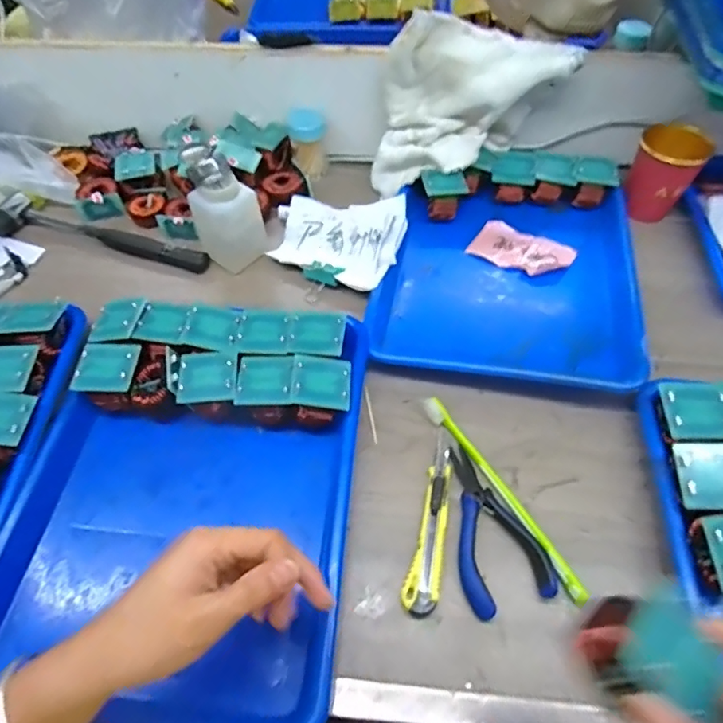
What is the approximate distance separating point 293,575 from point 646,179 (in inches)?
22.12

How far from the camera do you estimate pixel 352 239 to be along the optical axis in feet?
1.801

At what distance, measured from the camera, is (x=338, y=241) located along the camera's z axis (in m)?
0.561

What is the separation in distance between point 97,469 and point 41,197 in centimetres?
40.4

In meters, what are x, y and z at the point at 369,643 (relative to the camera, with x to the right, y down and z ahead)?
(0.006, 0.193, 0.347)

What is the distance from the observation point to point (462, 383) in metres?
0.471

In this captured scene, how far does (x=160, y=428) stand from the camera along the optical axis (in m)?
0.447

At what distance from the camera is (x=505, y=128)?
61.2cm

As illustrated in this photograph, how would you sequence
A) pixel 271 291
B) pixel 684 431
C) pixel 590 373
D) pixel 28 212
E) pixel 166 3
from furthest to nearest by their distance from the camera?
pixel 166 3 > pixel 28 212 > pixel 271 291 > pixel 590 373 > pixel 684 431

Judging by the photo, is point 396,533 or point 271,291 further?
point 271,291

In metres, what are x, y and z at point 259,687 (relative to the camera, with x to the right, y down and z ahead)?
(-0.065, 0.206, 0.321)

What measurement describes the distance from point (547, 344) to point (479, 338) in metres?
0.065

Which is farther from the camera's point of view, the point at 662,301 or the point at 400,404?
the point at 662,301

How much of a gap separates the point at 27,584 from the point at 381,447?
0.280 meters

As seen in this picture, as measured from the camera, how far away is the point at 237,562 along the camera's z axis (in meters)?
0.271

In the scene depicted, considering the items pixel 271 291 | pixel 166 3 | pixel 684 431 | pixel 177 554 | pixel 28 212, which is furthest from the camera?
pixel 166 3

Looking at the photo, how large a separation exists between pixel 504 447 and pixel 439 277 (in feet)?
0.695

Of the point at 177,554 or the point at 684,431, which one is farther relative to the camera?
the point at 684,431

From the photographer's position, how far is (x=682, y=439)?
385mm

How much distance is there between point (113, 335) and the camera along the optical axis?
0.449m

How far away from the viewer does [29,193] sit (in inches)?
24.48

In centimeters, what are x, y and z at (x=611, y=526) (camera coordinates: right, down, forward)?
(19.0, 12.5, 38.5)

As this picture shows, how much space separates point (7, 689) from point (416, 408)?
0.323m
